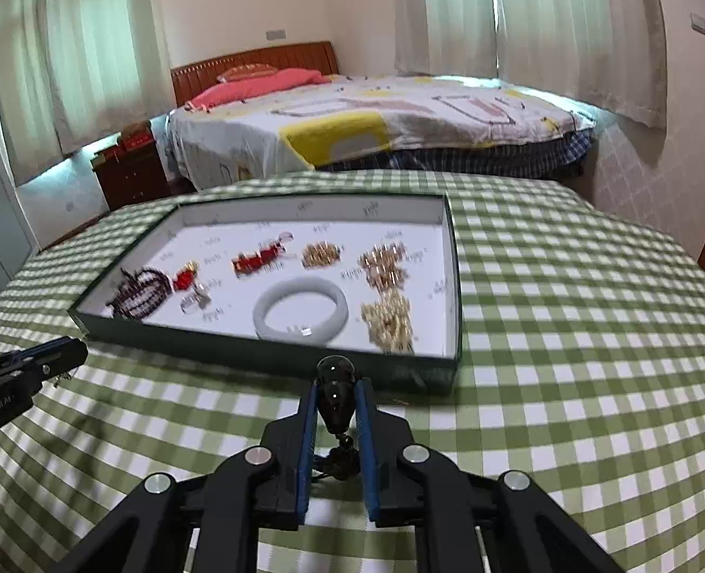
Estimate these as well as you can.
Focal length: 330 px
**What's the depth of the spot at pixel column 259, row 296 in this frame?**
About 0.264 meters

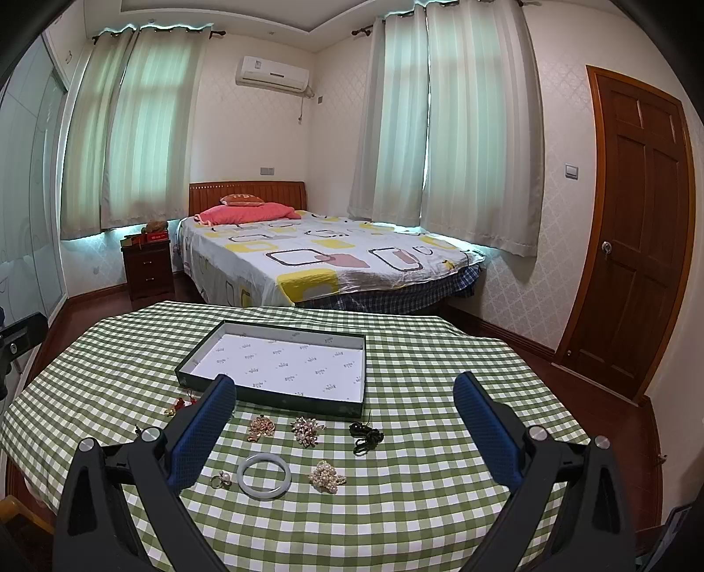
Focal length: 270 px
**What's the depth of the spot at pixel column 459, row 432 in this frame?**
About 0.363 meters

